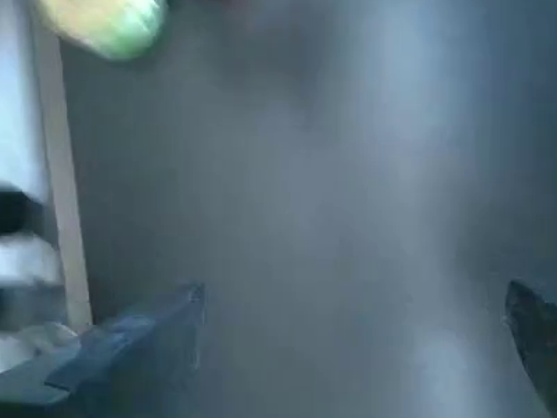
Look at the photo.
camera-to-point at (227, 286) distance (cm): 33.9
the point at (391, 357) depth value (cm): 29.4
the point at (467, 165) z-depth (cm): 28.1
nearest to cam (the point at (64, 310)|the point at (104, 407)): point at (104, 407)
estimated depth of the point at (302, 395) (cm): 31.5
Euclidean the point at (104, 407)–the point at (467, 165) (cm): 26.6
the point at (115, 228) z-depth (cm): 37.6
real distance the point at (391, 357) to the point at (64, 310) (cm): 26.6
